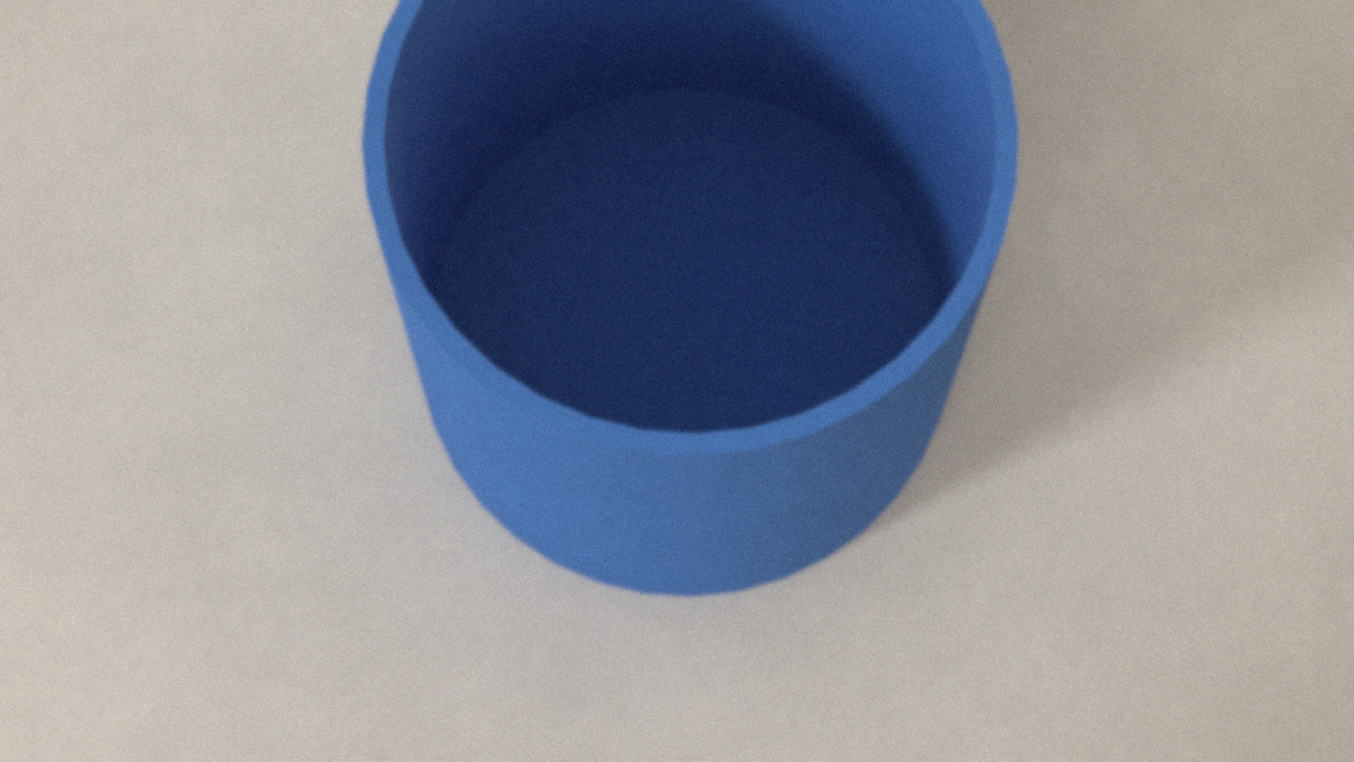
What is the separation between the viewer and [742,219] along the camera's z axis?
20.74 inches

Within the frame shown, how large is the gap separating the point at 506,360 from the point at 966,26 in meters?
0.119

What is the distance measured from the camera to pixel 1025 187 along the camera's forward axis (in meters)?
0.533

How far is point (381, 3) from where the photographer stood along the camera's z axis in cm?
54.1

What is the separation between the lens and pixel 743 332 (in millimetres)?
522

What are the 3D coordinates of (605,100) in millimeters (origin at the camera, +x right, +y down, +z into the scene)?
(-12, -47, 531)

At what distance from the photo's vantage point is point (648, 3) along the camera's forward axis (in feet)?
1.617

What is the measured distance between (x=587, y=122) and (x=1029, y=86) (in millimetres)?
76

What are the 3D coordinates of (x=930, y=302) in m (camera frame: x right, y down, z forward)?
(0.042, -0.013, 0.523)

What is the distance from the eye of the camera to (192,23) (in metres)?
0.540

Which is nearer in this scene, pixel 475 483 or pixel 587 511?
pixel 587 511

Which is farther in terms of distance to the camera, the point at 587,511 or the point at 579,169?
the point at 579,169

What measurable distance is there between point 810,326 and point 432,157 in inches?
2.99

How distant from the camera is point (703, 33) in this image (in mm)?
506

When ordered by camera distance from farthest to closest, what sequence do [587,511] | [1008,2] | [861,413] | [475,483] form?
[1008,2] > [475,483] > [587,511] > [861,413]

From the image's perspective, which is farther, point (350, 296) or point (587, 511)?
point (350, 296)

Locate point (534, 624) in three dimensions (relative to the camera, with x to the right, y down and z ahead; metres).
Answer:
(-0.023, 0.040, 0.513)

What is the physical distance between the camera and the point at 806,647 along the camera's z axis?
0.513m

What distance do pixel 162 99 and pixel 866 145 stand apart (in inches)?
4.73

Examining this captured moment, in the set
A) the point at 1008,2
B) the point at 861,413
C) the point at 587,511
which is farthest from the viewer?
the point at 1008,2

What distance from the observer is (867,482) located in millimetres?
474

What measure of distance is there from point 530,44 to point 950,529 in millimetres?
106

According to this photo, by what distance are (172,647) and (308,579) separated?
24 mm
